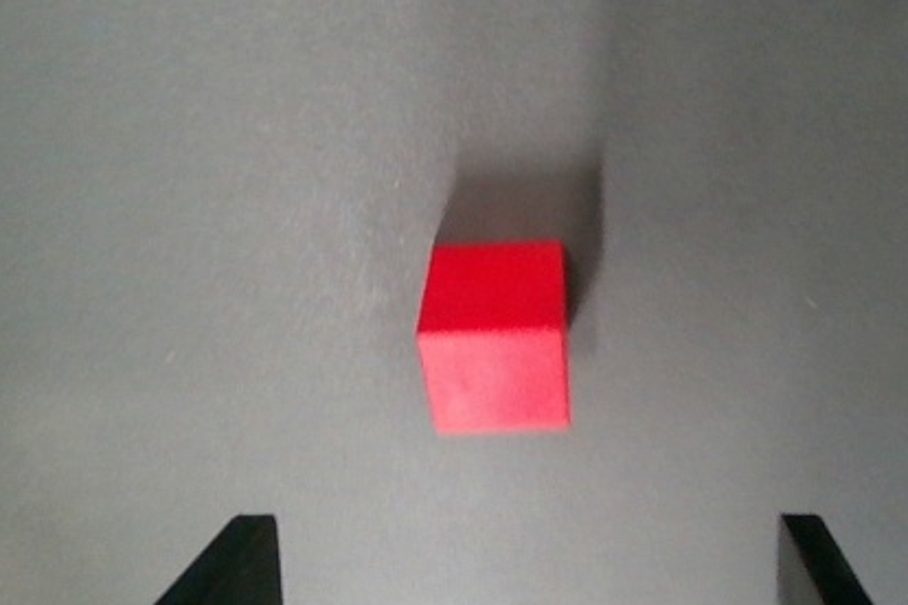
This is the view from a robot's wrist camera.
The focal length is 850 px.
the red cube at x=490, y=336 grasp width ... 3.5 cm.
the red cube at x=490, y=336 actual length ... 4.9 cm.
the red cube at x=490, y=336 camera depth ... 19.8 cm.
